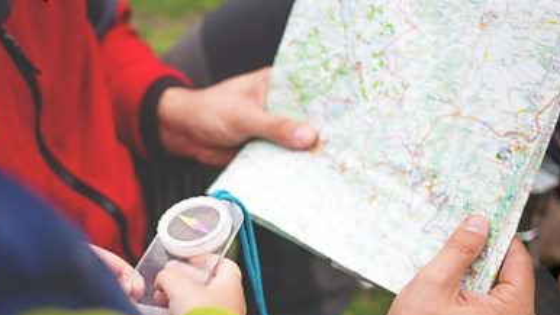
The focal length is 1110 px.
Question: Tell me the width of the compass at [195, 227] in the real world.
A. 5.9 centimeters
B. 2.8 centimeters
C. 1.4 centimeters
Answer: A

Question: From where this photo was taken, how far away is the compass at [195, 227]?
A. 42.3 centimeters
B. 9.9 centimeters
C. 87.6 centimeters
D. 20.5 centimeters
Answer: C

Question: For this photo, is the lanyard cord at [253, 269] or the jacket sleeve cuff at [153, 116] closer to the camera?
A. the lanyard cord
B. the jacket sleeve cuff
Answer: A

